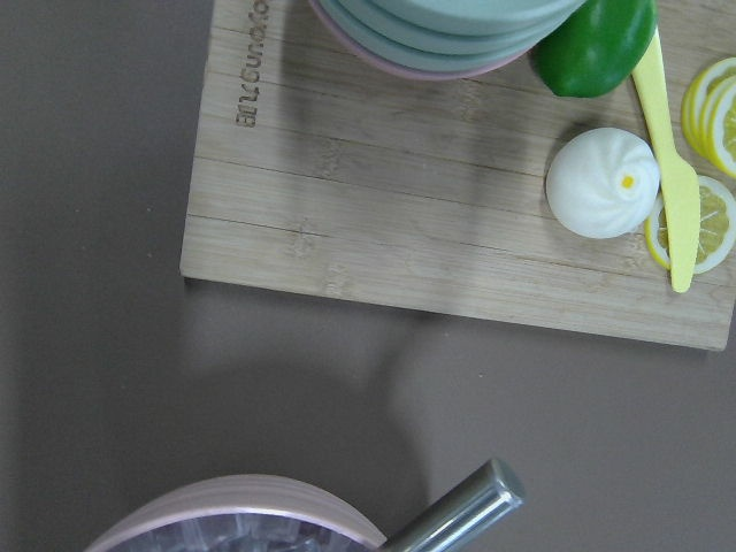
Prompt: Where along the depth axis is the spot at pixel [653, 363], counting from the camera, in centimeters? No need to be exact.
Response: 34 cm

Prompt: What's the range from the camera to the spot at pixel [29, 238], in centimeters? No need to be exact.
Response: 29 cm

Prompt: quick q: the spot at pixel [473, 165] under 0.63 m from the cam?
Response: yes

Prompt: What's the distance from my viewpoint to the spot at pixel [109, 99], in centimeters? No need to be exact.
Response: 29 cm

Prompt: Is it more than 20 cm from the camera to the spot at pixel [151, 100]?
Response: yes

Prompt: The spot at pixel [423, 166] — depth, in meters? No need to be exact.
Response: 0.30 m

